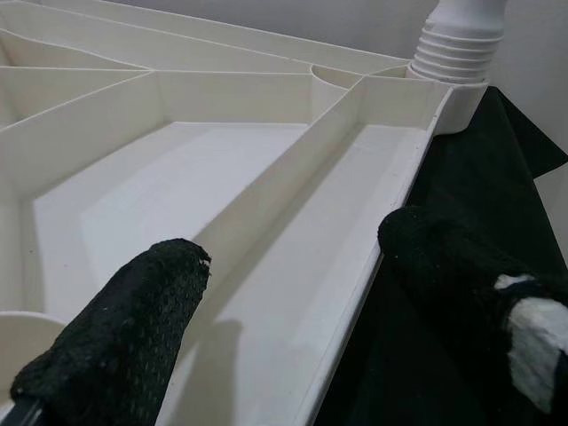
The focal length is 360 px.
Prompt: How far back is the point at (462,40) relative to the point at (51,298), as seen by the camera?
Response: About 3.9 inches.

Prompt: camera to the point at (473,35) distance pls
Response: About 8.9 inches.

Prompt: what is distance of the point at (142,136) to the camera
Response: About 9.5 inches.

